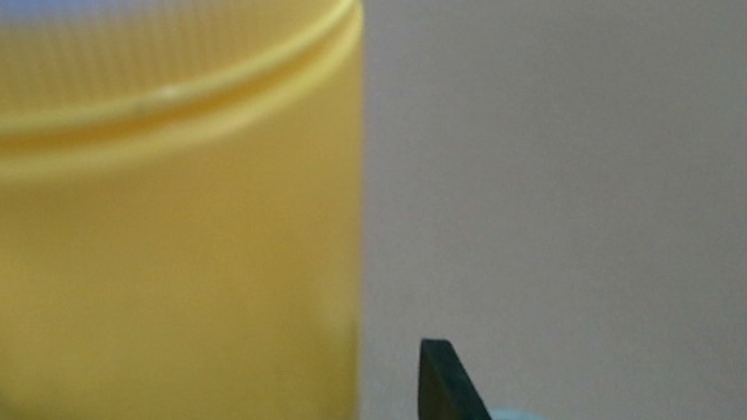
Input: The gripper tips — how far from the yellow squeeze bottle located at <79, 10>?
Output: approximately 11.7 centimeters
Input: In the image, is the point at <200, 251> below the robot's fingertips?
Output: no
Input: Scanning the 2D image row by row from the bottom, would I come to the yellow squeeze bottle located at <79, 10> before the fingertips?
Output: no
